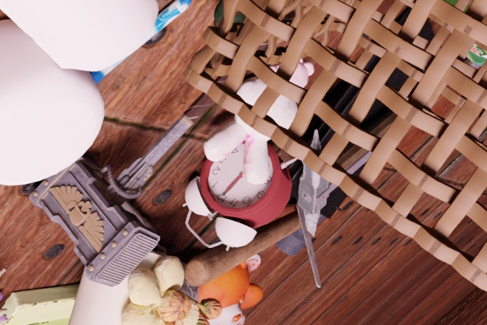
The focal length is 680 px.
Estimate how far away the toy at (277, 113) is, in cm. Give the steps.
Edge pixels: (302, 59), (251, 184)
Physical size across the line of sight ≈ 12.4 cm
Size in pixels = √((302 − 251)² + (184 − 59)²) = 135 px
Depth = focal length × physical size ÷ size in pixels = 680 × 12.4 ÷ 135 = 62.5 cm
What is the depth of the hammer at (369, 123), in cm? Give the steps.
Edge pixels: (380, 58), (294, 198)
Physical size across the line of sight ≈ 17.9 cm
Size in pixels = √((380 − 294)² + (198 − 58)²) = 164 px
Depth = focal length × physical size ÷ size in pixels = 680 × 17.9 ÷ 164 = 74.2 cm
